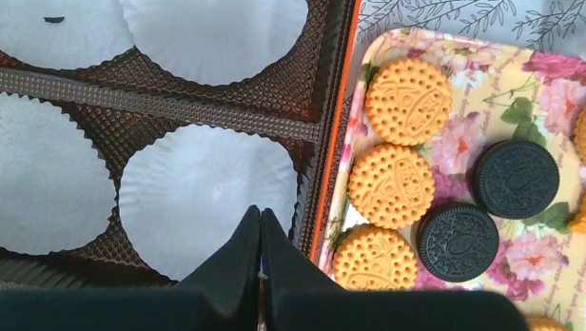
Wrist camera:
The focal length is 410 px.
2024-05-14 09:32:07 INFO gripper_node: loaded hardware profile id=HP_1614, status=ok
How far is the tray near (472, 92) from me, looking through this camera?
0.240m
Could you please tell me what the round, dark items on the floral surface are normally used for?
Eating as a snack
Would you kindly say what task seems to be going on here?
The gripper seems to be sorting or moving food items between the two containers.
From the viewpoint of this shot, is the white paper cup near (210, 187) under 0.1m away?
No
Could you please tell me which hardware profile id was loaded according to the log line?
HP_1614
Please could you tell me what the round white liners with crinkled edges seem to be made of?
They seem to be made of paper.
